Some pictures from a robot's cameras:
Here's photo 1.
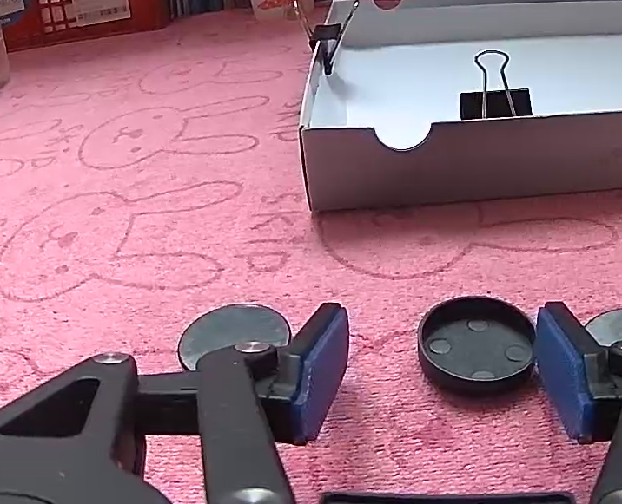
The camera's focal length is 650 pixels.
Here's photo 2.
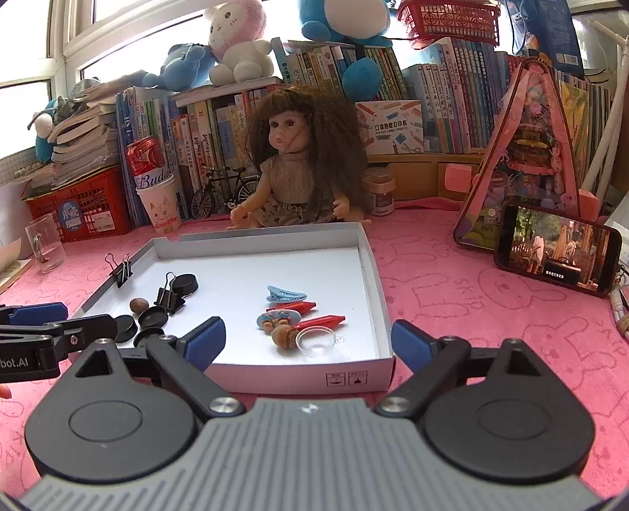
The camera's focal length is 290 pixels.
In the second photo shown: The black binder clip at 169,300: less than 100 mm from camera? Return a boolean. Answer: False
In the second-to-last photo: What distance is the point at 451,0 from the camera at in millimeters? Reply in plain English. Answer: The picture puts the point at 451,0 at a depth of 413 mm.
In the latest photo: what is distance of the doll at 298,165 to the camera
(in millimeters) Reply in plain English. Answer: The depth of the doll at 298,165 is 427 mm.
